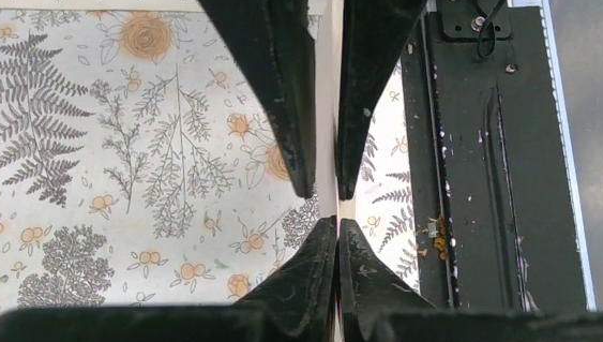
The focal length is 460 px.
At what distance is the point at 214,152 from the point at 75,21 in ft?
0.575

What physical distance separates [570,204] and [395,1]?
39.6 centimetres

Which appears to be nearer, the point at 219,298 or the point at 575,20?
the point at 219,298

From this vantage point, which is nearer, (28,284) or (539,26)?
(28,284)

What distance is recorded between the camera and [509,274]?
0.396m

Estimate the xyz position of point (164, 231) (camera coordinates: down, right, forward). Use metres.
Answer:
(0.050, -0.114, 0.399)

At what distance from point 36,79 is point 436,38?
0.364m

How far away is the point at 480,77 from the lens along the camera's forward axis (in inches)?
16.91

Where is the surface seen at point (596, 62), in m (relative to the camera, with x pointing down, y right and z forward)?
(-0.109, 0.297, 0.436)

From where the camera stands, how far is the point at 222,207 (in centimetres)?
40.4

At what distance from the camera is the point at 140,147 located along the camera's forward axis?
41.2cm

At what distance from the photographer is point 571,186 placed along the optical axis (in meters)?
0.410

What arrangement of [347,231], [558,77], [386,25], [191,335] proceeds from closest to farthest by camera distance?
[191,335] < [386,25] < [347,231] < [558,77]

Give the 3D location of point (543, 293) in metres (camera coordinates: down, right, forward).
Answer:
(0.109, 0.216, 0.391)

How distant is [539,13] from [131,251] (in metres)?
0.445

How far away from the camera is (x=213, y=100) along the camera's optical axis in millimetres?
422

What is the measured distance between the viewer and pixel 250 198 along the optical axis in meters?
0.406

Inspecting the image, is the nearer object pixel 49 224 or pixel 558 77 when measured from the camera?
pixel 49 224

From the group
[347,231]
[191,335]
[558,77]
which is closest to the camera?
[191,335]

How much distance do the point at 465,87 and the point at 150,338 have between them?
0.439 metres

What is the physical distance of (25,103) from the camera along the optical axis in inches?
16.44

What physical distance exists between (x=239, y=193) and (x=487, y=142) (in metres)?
0.233

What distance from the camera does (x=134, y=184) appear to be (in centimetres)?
40.6
